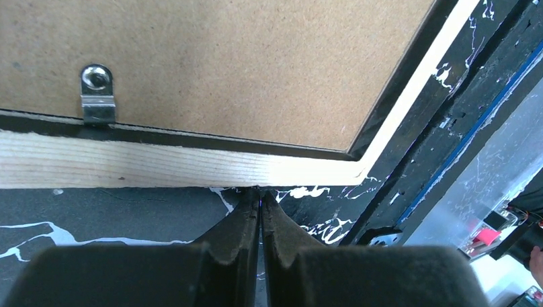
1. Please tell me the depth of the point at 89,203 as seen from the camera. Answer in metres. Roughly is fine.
0.10 m
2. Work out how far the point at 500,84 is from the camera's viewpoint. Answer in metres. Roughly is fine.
0.24 m
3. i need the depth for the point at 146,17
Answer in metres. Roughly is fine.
0.08 m
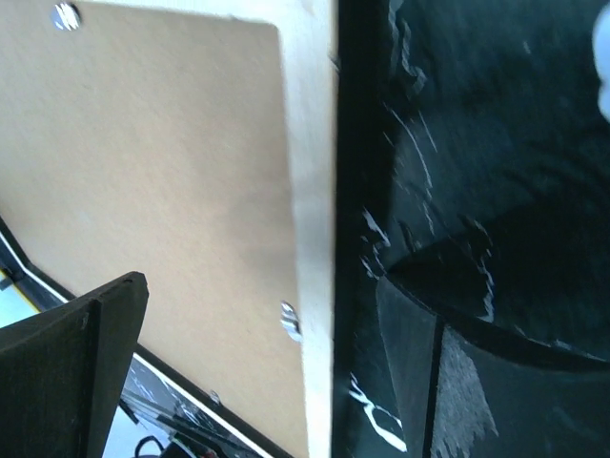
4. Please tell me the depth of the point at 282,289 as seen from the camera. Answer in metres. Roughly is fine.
0.19 m
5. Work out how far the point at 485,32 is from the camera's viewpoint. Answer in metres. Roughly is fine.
0.09 m
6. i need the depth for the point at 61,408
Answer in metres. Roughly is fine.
0.09 m
